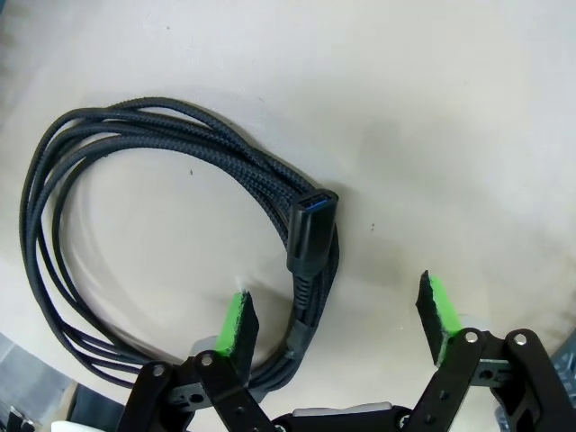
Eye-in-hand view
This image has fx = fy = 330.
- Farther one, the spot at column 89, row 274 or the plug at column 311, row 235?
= spot at column 89, row 274
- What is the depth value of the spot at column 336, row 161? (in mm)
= 131
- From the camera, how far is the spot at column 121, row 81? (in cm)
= 11.8
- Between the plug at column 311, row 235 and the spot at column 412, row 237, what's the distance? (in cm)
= 5.6
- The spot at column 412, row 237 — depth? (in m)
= 0.144
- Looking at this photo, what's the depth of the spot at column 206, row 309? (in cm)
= 16.6
